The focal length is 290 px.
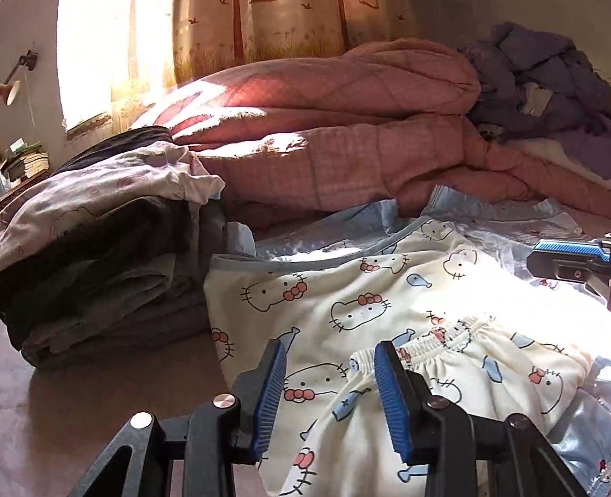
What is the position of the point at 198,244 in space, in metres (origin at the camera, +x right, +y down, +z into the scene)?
(-0.112, -0.006, 0.282)

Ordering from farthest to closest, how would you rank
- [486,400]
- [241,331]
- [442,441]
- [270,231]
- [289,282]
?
[270,231], [289,282], [241,331], [486,400], [442,441]

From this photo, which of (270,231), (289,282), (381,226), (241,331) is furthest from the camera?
(270,231)

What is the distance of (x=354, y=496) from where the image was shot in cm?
9.4

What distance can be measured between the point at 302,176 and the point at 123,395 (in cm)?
33.8

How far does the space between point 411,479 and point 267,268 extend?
0.21m

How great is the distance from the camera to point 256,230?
437mm

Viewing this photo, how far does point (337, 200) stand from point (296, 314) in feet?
0.68

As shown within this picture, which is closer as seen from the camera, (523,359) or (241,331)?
(523,359)

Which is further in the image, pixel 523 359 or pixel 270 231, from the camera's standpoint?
pixel 270 231

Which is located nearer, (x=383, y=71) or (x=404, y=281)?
(x=404, y=281)

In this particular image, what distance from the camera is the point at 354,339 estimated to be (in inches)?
8.48

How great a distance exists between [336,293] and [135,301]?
0.606 feet

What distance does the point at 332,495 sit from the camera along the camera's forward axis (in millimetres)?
97

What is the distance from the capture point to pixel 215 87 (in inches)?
18.04

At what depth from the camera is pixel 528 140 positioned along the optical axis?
0.48 metres

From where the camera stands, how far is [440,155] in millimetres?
439

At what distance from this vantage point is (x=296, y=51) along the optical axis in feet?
3.35

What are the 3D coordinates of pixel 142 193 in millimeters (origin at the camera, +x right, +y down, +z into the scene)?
(-146, -52, 221)

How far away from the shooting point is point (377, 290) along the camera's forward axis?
259 millimetres

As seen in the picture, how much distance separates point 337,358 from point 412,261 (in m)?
0.13

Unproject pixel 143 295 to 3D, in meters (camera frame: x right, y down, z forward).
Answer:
(-0.144, 0.038, 0.220)

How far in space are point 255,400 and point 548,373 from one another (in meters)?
0.19
